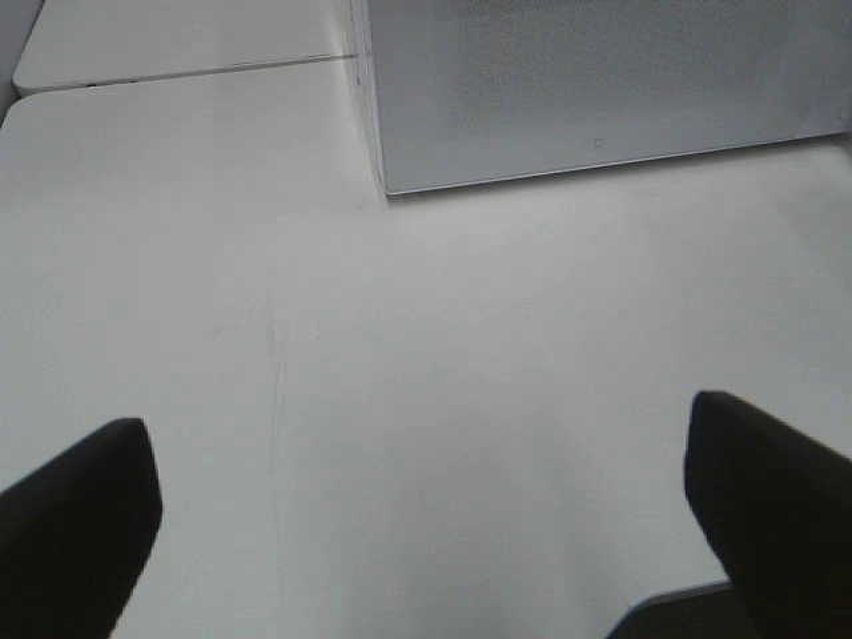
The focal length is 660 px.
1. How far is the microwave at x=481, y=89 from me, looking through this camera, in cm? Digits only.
46.1
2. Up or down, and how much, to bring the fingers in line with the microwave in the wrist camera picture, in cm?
up by 4.0
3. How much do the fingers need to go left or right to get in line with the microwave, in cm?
right by 4.6
